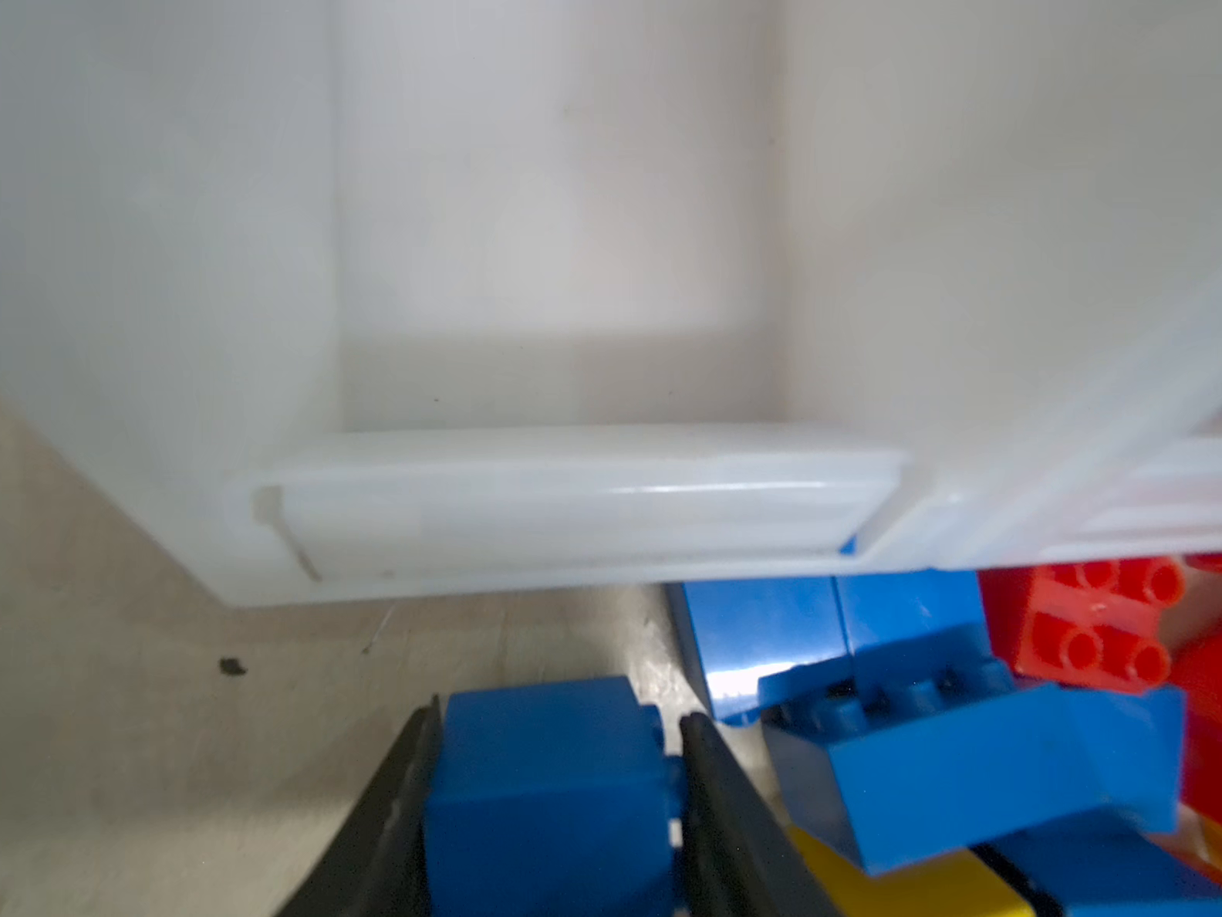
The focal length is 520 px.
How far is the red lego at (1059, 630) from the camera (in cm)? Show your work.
Real span ≈ 3.5 cm
Endpoints: (990, 635), (1157, 625)
Span in the image = √((1157 − 990)² + (635 − 625)²) = 167 px
Depth = focal length × real span / span in the image = 520 × 3.5 / 167 = 10.9 cm
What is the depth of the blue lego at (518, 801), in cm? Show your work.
Real span ≈ 3.7 cm
Endpoints: (427, 801), (679, 801)
Span in the image = 679 − 427 = 252 px
Depth = focal length × real span / span in the image = 520 × 3.7 / 252 = 7.6 cm
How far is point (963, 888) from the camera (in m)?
0.103
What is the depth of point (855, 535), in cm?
8.9
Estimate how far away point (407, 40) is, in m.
0.107
